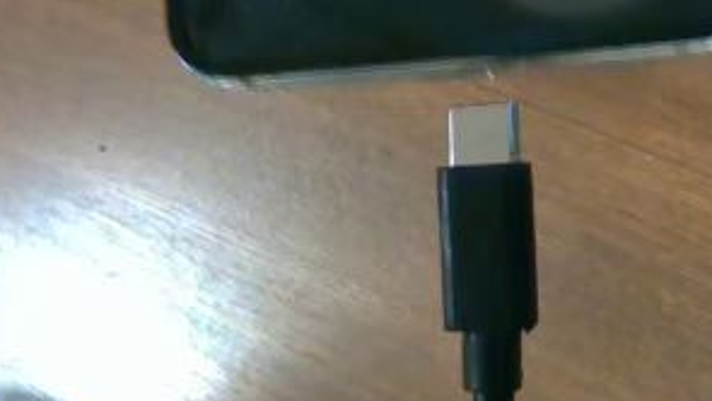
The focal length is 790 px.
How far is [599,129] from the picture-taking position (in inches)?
11.83

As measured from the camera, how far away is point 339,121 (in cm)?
35.6

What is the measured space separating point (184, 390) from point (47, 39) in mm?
195

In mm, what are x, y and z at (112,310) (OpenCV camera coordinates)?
(-117, 54, 413)

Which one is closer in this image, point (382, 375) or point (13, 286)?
point (382, 375)

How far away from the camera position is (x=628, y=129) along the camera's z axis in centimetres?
29.5

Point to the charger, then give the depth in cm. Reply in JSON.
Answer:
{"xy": [486, 382], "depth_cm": 8.8}

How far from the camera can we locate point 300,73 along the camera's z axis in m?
0.091

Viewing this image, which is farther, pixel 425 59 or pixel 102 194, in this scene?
pixel 102 194

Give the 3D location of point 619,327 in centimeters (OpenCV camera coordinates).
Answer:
(10.3, 5.0, 29.5)

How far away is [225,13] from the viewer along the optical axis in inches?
3.72

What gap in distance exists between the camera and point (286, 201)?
368 mm

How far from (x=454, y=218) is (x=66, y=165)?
1.235 ft

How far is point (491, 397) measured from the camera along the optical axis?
0.088 meters

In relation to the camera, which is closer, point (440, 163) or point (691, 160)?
point (691, 160)

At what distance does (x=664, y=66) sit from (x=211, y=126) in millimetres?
211

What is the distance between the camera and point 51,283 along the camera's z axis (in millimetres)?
432

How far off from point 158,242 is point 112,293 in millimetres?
37
